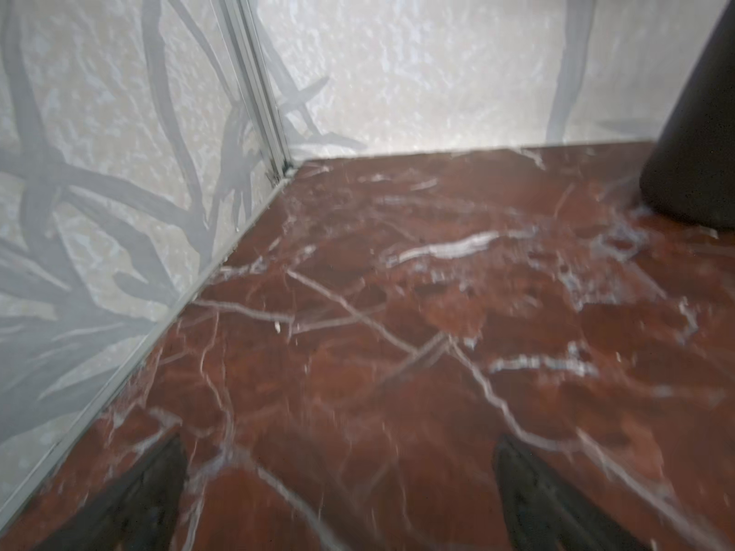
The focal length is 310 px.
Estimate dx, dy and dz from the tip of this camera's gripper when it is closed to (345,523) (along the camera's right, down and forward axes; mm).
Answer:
(-1, 59, 52)

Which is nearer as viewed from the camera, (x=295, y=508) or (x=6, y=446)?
(x=295, y=508)

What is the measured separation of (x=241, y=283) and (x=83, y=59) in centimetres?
22.3

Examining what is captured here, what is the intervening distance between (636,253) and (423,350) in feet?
0.58

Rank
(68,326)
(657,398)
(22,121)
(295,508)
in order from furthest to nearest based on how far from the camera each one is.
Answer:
1. (68,326)
2. (22,121)
3. (657,398)
4. (295,508)

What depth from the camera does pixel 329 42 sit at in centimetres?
39.7

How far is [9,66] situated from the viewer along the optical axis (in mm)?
199

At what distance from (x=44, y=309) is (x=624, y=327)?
0.42 metres

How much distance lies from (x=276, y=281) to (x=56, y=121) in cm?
21.4

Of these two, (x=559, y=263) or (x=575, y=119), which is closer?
(x=559, y=263)

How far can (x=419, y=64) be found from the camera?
0.39 metres

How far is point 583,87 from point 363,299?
357 millimetres

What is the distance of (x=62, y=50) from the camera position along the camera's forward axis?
228 millimetres

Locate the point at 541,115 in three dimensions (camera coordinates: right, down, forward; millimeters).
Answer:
(214, -185, 403)

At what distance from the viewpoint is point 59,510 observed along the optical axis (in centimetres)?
16.0

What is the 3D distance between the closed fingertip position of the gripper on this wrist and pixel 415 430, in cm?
9.1

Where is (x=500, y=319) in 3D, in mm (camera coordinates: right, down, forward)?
(89, 28, 218)

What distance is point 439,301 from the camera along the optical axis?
235 millimetres

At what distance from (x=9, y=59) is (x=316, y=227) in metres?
0.26

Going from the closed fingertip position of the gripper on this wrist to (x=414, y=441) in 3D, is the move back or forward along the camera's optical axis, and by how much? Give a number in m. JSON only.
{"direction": "forward", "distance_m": 0.075}

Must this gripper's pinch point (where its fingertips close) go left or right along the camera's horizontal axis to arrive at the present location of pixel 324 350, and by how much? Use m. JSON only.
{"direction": "left", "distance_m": 0.022}

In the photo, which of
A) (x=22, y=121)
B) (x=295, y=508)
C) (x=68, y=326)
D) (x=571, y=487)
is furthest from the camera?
(x=68, y=326)

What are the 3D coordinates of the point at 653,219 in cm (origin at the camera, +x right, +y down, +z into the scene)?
(22.7, -4.2, 26.9)

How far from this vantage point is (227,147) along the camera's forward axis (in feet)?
1.35

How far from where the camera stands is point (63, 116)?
0.758 feet

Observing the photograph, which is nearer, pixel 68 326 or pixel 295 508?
pixel 295 508

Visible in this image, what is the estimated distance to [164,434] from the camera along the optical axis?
0.18 meters
